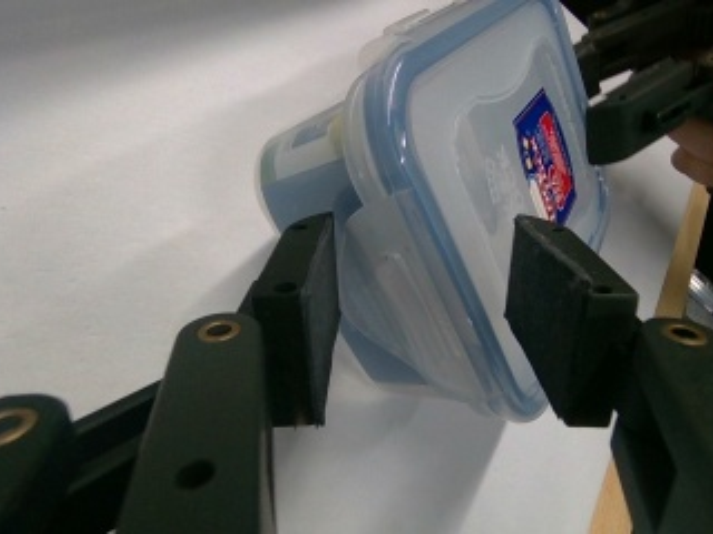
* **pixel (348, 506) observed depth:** 12.5 centimeters
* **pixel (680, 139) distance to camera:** 22.5 centimeters
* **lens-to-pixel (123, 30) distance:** 17.7 centimeters
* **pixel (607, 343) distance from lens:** 7.2 centimeters
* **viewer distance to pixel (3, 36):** 15.4 centimeters
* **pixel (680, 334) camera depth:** 6.9 centimeters
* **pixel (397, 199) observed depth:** 9.5 centimeters
